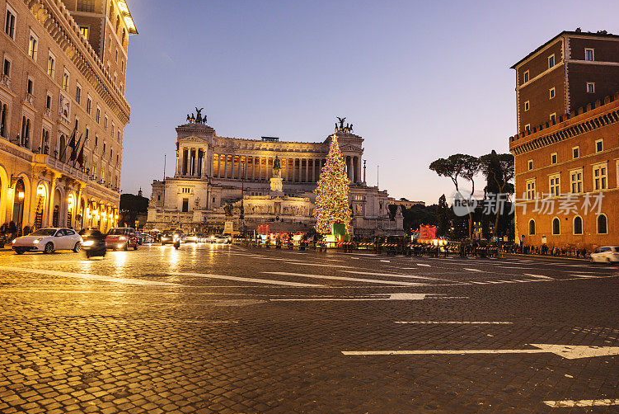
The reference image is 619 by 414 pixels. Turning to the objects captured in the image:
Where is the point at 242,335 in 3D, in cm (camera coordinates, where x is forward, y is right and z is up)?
(570, -90, -173)

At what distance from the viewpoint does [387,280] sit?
1315cm

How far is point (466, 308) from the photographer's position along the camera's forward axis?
840cm

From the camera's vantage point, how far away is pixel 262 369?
168 inches

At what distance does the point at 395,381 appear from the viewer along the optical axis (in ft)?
13.3

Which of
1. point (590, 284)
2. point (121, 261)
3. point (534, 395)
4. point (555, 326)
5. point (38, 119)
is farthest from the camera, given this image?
point (38, 119)

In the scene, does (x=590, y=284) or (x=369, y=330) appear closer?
(x=369, y=330)

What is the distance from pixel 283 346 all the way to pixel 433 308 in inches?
167

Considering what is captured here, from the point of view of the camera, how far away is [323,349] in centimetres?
510

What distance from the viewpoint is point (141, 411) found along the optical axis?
322 cm

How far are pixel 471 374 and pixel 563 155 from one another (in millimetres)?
43668

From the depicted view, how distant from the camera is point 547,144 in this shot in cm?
4325

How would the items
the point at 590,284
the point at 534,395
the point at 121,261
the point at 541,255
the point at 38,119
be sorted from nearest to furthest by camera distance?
the point at 534,395 → the point at 590,284 → the point at 121,261 → the point at 38,119 → the point at 541,255

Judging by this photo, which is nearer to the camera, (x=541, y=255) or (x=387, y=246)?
(x=387, y=246)

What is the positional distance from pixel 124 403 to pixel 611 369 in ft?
16.0

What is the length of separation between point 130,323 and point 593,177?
136 feet

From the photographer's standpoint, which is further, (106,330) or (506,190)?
(506,190)

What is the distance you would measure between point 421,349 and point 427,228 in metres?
40.6

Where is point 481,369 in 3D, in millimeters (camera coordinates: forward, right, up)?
(4518, 1828, -1719)

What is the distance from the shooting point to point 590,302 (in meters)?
9.74

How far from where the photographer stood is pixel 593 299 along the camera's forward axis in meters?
10.2

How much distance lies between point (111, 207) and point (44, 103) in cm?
2411

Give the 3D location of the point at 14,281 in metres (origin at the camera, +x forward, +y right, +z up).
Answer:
(10.20, -7.15, -1.81)
